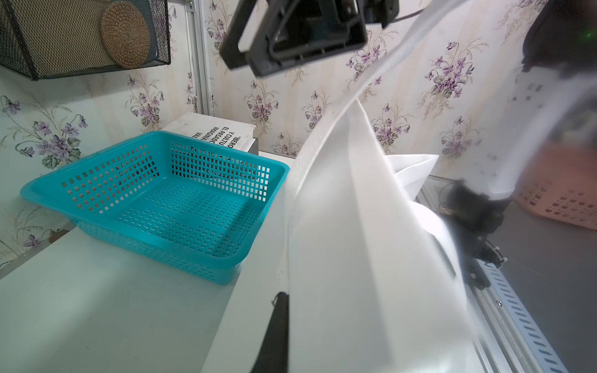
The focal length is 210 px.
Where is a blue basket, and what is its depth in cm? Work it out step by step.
Position in the image: (171, 196)
Edge pixels: (129, 249), (172, 133)
Size in the image = sqrt((172 - 129)^2 + (249 - 133)^2) = 124 px
Actual size ≈ 25.9 cm
Distance = focal length * actual size / size in the image = 210 * 25.9 / 124 = 43.9 cm
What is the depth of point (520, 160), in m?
0.336
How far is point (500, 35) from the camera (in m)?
0.541
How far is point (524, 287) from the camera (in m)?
0.420
